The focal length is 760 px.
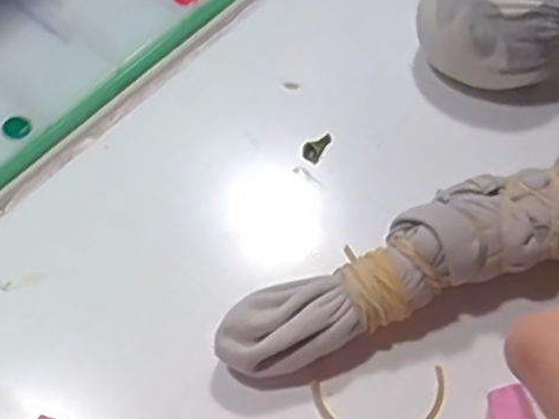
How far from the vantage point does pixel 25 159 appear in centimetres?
30.0

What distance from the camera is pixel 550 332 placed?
0.142m

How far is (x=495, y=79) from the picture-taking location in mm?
312

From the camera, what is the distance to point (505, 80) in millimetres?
312

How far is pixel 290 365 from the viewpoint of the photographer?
0.821 feet

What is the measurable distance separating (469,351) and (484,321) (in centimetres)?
1.4

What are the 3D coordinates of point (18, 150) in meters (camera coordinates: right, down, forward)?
(-0.101, -0.022, 0.298)

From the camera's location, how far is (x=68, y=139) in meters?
0.309

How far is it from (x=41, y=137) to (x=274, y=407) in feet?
0.463

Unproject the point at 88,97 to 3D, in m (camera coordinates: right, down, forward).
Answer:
(-0.077, -0.045, 0.313)

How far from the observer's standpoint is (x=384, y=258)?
0.836ft

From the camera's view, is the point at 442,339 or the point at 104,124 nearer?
the point at 442,339

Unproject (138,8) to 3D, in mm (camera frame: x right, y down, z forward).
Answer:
(-60, -86, 334)

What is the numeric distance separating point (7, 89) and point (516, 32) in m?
0.203

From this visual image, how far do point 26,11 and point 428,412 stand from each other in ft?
0.769

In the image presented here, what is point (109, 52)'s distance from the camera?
0.322 m

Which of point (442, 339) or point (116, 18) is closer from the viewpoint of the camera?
point (442, 339)

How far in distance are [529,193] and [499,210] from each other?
0.52 inches

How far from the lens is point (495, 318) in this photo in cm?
27.5
